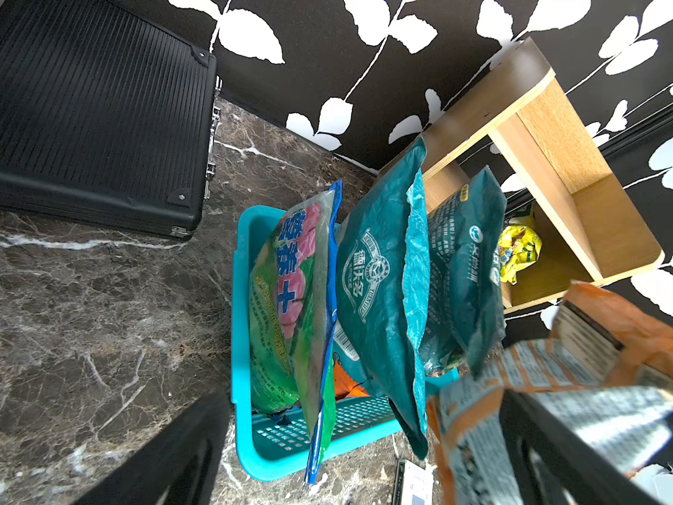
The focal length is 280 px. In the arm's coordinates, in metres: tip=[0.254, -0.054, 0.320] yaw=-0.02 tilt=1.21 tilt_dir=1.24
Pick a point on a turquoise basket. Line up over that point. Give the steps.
Turquoise basket: pixel (270, 446)
Where the gripper would land: (177, 443)
Error right in the image ≈ 0.067 m
Error up in the image ≈ -0.002 m
Image right, in the arm's axes = (cos(yaw), sin(yaw)) = (cos(-0.02), sin(-0.02)) = (1.000, -0.020)
Image up, in the arm's axes = (-sin(yaw), cos(yaw)) = (0.020, 1.000)
Move = error right × image right + error up × image up = 0.067 × (1.000, -0.020) + (-0.002) × (0.020, 1.000) = (0.067, -0.003) m
New position = tip + move = (0.254, -0.054) + (0.067, -0.003) = (0.321, -0.057) m
Length of the move = √(0.067² + (-0.003)²) = 0.067 m
Lined up before the move (within 0.02 m)? 0.067 ≥ 0.02, so no
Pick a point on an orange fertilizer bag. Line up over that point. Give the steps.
Orange fertilizer bag: pixel (613, 369)
Where the gripper would land: (177, 443)
Error right in the image ≈ 0.188 m
Error up in the image ≈ 0.034 m
Image right, in the arm's axes = (cos(yaw), sin(yaw)) = (cos(-0.02), sin(-0.02)) = (1.000, -0.020)
Image up, in the arm's axes = (-sin(yaw), cos(yaw)) = (0.020, 1.000)
Move = error right × image right + error up × image up = 0.188 × (1.000, -0.020) + 0.034 × (0.020, 1.000) = (0.189, 0.030) m
New position = tip + move = (0.254, -0.054) + (0.189, 0.030) = (0.443, -0.024) m
Length of the move = √(0.189² + 0.030²) = 0.191 m
Lined up before the move (within 0.02 m)? 0.191 ≥ 0.02, so no
